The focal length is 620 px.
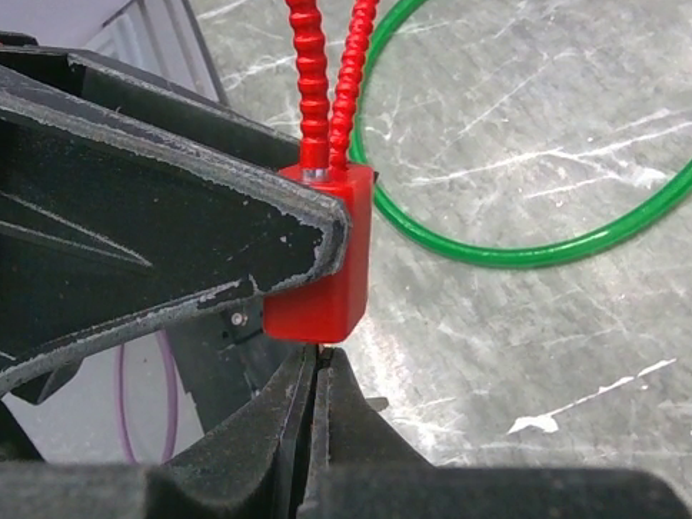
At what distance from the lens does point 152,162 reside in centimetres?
10.8

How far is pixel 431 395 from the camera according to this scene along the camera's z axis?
17.49 inches

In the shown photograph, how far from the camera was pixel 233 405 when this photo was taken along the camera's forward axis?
506 mm

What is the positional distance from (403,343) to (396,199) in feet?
0.370

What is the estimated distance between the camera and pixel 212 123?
145 millimetres

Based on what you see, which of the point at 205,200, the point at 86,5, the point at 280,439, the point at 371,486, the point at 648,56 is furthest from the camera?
the point at 86,5

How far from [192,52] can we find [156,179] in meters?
0.545

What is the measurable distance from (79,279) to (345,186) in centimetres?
5.5

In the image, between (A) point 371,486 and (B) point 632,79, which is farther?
(B) point 632,79

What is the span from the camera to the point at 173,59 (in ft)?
2.030

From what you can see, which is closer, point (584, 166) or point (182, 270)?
point (182, 270)

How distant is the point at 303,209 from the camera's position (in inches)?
4.21

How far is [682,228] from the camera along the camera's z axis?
39.8 cm

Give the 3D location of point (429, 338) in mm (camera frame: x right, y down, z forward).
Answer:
(61, 58, 454)

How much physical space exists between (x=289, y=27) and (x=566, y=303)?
1.137 ft

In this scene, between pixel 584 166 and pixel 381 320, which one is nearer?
pixel 584 166

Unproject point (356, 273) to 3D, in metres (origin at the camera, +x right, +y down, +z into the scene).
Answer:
(0.002, 0.003, 0.122)

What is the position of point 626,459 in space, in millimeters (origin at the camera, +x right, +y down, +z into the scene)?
(176, 125, 383)

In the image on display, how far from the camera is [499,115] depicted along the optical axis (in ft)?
1.528

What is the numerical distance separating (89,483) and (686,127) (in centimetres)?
45.7

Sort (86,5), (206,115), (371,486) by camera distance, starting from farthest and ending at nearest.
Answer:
1. (86,5)
2. (206,115)
3. (371,486)

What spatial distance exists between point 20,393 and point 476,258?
327 millimetres

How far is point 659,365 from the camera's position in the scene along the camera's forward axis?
0.387m
